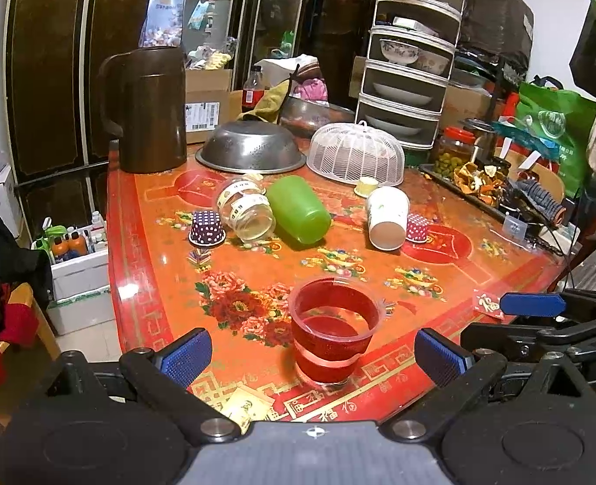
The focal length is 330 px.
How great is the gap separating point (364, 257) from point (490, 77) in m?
1.006

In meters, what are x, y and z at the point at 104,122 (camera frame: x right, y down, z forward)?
(-0.375, -0.233, 0.516)

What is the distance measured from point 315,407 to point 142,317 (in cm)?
18.8

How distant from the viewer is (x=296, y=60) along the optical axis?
31.41 inches

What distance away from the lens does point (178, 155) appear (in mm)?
627

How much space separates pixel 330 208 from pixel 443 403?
485 mm

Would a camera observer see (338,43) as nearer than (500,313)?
No

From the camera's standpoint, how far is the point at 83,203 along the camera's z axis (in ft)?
3.525

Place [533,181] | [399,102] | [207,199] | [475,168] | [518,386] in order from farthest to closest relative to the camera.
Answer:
[399,102]
[475,168]
[533,181]
[207,199]
[518,386]

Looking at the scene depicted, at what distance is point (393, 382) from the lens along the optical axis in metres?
0.267

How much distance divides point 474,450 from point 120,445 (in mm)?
68

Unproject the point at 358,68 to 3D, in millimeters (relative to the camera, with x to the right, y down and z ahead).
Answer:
(281, -831, 1376)

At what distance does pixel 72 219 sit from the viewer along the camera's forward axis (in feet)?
3.519

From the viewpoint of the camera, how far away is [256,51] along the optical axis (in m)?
1.167

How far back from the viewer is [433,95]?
727 millimetres

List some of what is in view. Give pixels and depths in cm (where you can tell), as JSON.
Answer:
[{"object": "green cup", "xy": [298, 210], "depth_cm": 40.6}, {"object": "steel colander", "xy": [251, 150], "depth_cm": 63.2}, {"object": "white paper cup", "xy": [387, 218], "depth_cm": 41.8}, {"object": "glass jar", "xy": [246, 213]}, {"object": "brown jug", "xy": [147, 109], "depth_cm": 53.5}, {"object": "white mesh cover", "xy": [355, 154]}]

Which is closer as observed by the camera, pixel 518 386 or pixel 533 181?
pixel 518 386

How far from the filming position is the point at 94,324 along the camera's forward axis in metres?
1.102
